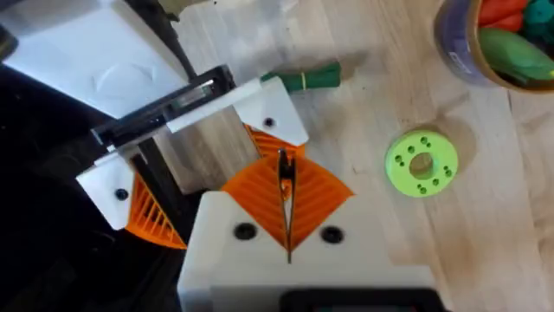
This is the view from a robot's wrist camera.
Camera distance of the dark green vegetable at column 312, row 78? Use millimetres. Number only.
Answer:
374
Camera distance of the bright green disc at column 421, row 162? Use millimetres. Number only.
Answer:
421
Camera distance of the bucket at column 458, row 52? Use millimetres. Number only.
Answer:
328
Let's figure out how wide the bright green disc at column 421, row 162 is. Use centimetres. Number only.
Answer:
8.6
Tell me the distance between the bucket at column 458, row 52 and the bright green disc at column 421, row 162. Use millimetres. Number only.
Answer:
149
